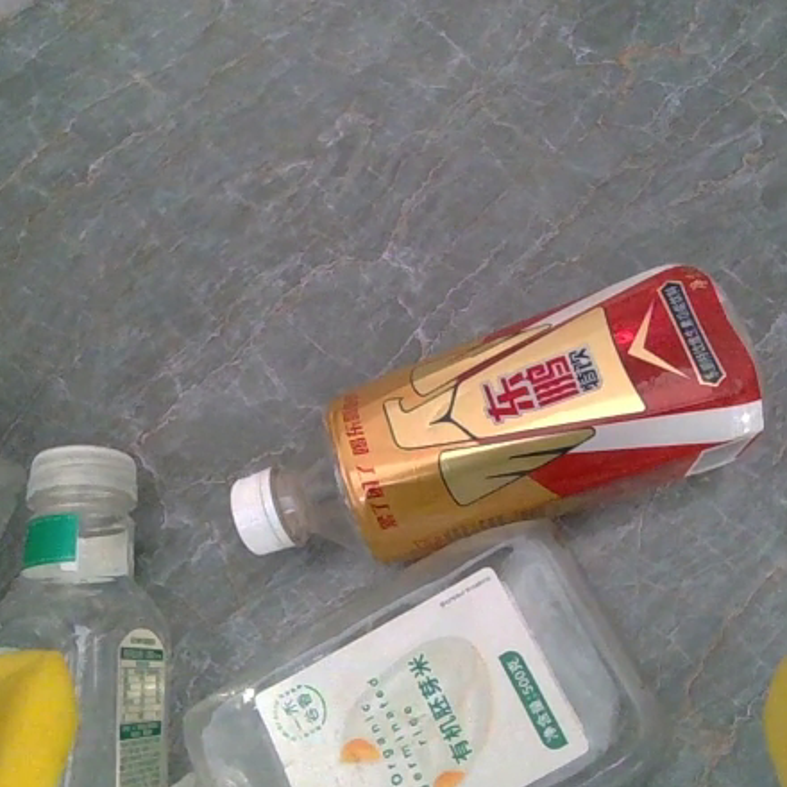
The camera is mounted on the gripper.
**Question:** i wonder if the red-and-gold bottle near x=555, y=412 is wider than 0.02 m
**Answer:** Yes.

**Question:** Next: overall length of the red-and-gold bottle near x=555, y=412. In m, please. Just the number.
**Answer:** 0.180

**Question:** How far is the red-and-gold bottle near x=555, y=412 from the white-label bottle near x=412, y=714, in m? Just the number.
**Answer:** 0.103

